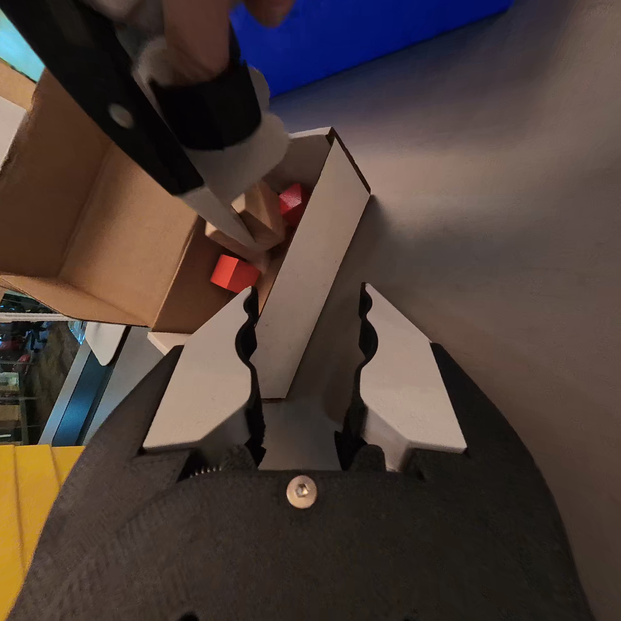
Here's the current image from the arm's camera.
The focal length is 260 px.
- Between the spot at (552, 347) and the grey table at pixel (487, 235), what's closest to the camera?
- The spot at (552, 347) sits closer.
- Determine the distance from the grey table at pixel (487, 235) to the spot at (533, 213).
- 1.9 cm
- Estimate the distance from the camera to the spot at (16, 44).
- Depth: 272.0 cm.
- What's the camera's distance to the spot at (132, 110)?
- I'd estimate 8.4 cm.
- So is the spot at (171, 38) further from the camera than 4 cm, would you say? True or false?
- true
- Distance, the spot at (132, 241) to the spot at (132, 110)?
- Roughly 15.3 cm in a straight line.
- What's the depth of the spot at (132, 241) in this frame?
- About 21.0 cm from the camera.
- How far is the spot at (456, 166) from where the picture was taken?
- Its depth is about 14.8 cm.
